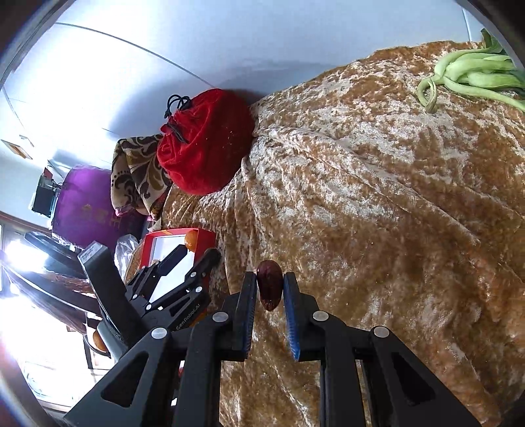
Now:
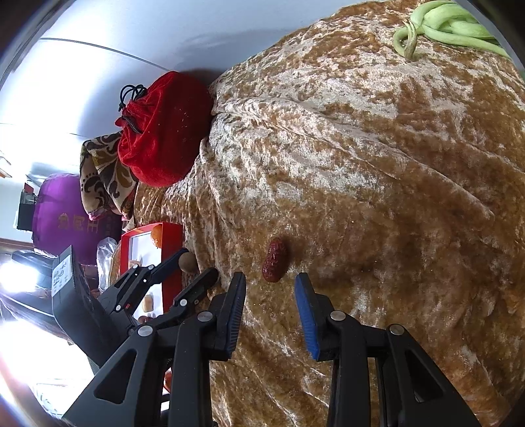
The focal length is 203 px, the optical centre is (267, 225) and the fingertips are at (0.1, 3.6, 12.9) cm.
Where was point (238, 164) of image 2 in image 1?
[279, 186]
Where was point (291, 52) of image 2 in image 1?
[330, 90]
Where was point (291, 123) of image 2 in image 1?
[330, 159]
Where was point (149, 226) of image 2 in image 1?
[182, 229]
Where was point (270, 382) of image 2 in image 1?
[288, 376]
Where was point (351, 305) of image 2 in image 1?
[365, 310]
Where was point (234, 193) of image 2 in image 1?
[274, 211]
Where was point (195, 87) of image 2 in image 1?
[240, 107]
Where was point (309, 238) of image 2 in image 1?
[336, 254]
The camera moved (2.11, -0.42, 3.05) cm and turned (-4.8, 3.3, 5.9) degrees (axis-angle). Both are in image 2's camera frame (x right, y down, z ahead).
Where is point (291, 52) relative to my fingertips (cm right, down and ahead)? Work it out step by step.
Same point in image 1: (330, 90)
Lens distortion: too large to triangulate
Depth by eye ~ 14.5 cm
Right of the camera ~ 2.3 cm
Down from the camera ~ -17.2 cm
From the fingertips = (right, down, depth) - fingertips = (2.3, -17.2, 14.5) - (0.1, 3.6, 12.9) = (2.2, -20.8, 1.6) cm
Would the fingertips close on that exact spot? no
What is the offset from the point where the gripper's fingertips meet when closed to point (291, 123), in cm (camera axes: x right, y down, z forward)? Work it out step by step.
Same point in image 1: (330, 159)
Lens distortion: too large to triangulate
Depth by eye ~ 12.6 cm
Right of the camera ~ 1.6 cm
Down from the camera ~ -7.0 cm
From the fingertips = (right, down, depth) - fingertips = (1.6, -7.0, 12.6) - (0.1, 3.6, 12.9) = (1.5, -10.6, -0.3) cm
Would the fingertips close on that exact spot? no
